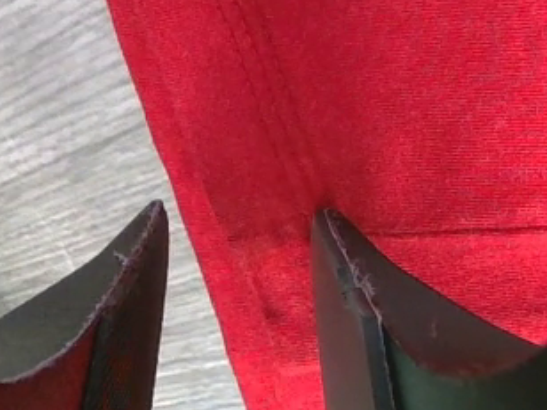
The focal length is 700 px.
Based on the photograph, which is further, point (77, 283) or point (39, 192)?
point (39, 192)

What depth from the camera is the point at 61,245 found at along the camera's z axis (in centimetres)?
18.7

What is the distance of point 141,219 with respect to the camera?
0.448 ft

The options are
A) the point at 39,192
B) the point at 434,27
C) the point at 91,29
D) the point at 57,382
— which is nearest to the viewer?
the point at 57,382

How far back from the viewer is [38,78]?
0.531 ft

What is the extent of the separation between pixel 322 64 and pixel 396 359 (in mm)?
77

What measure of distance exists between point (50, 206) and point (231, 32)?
0.245ft

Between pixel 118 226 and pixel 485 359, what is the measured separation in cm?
12.1

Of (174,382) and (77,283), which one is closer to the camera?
(77,283)

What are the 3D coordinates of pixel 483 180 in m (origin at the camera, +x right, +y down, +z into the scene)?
(0.041, -0.005, 0.137)

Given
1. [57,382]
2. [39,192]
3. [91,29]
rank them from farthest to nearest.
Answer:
[39,192] → [91,29] → [57,382]

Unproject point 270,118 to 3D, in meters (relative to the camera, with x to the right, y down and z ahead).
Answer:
(-0.001, -0.018, 0.145)

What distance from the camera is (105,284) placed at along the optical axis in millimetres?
100

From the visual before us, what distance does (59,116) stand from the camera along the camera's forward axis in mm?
165

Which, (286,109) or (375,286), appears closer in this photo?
(375,286)

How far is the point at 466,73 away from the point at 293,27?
3.4cm

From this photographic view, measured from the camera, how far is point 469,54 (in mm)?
125

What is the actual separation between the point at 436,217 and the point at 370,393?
0.229 ft

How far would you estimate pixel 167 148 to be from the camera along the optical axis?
159 millimetres

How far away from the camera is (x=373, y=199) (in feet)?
0.480

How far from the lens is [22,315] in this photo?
9.0 centimetres

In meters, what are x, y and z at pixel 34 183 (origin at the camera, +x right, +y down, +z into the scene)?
(-0.062, -0.006, 0.179)

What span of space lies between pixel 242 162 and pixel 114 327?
0.235ft
